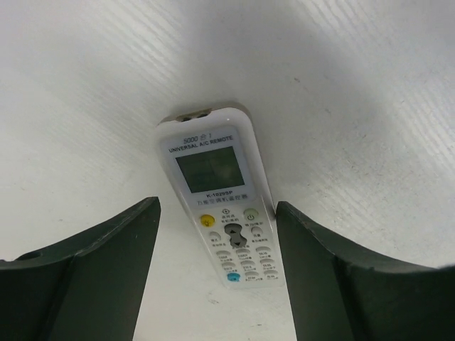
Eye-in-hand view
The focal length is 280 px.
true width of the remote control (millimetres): 47
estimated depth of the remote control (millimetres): 132
